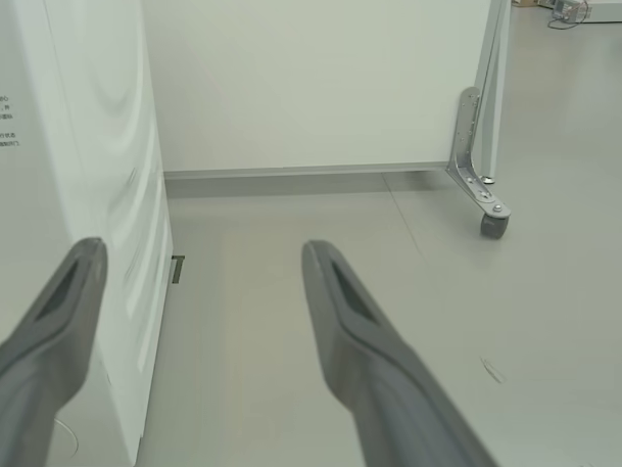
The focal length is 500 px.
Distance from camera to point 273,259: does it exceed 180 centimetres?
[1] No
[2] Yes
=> 1
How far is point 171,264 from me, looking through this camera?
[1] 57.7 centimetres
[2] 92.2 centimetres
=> 2
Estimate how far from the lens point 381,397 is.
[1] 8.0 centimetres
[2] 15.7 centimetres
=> 1
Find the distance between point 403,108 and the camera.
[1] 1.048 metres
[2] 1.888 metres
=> 1
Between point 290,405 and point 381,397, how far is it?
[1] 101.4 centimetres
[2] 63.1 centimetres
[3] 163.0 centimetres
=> 2
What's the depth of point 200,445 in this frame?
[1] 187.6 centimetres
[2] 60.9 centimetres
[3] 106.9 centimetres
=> 2
